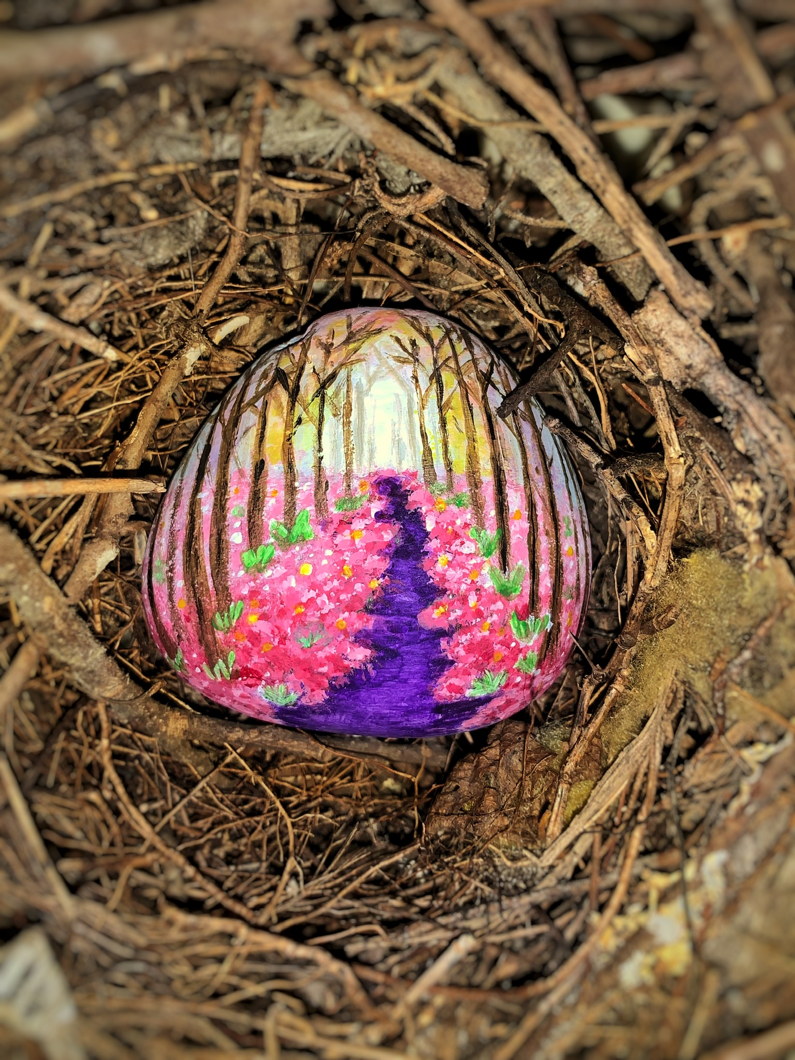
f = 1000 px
depth of the brown stick at column 132, row 462
(Unit: mm)
About 159 mm from the camera.

depth of the painted stone
(Unit: mm)
About 142 mm from the camera.

depth of the spot at column 460, row 423
(Unit: mm)
About 147 mm from the camera.

depth of the spot at column 155, row 865
(Unit: mm)
About 147 mm from the camera.

depth of the spot at column 192, row 339
(Unit: mm)
About 160 mm from the camera.

depth of the spot at column 322, row 589
(Unit: mm)
About 141 mm from the camera.

Between the brown stick at column 132, row 462 and the painted stone at column 372, row 536, how far is it? (Unit: mm)
My estimate is 44 mm.

